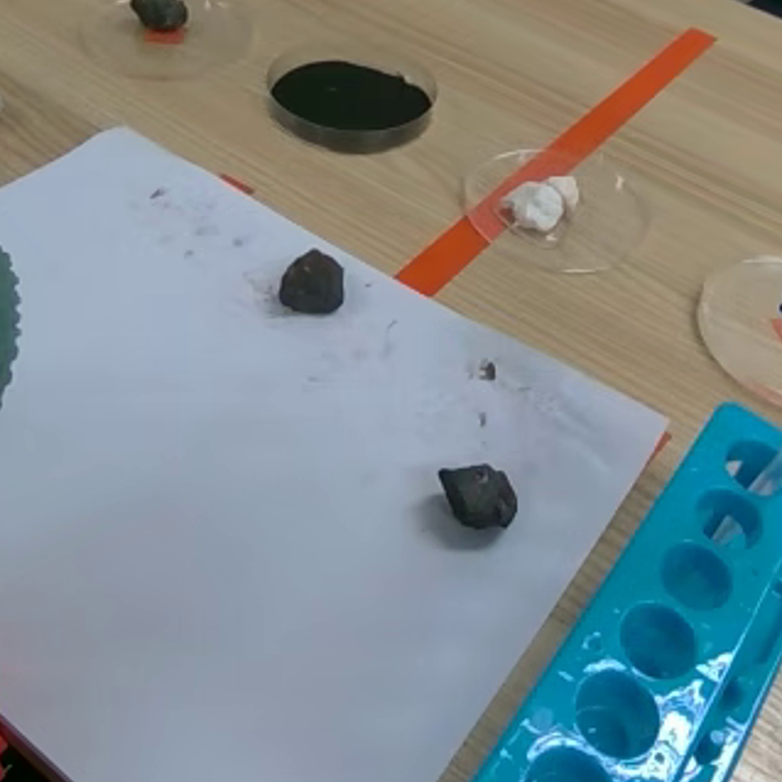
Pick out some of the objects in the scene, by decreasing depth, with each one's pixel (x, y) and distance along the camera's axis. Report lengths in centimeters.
dish of black powder: [346, 96], 50.7 cm
clear petri dish: [339, 96], 50.6 cm
clear petri dish: [611, 219], 47.1 cm
white rock: [533, 207], 45.1 cm
orange tape strip: [471, 234], 44.8 cm
black rock: [312, 283], 39.0 cm
black rock: [484, 496], 32.4 cm

